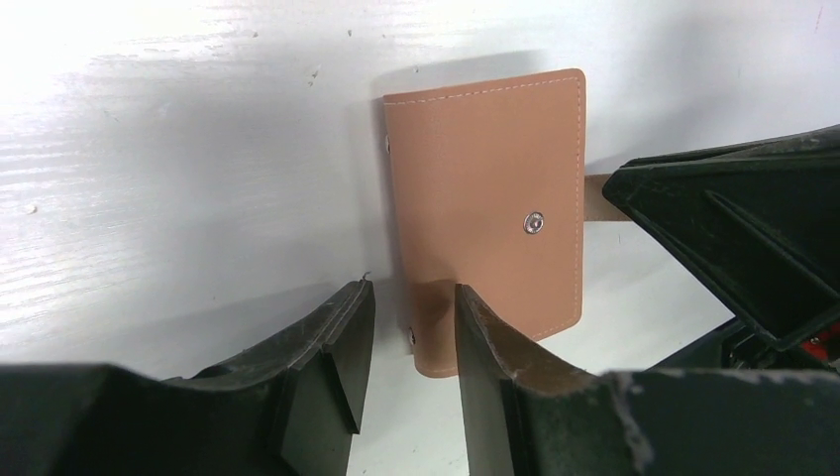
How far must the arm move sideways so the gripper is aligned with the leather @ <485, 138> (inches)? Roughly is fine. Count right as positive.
1

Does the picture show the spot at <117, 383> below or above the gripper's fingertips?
below

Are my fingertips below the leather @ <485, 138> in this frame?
yes

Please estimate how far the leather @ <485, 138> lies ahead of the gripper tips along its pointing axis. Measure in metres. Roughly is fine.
0.03

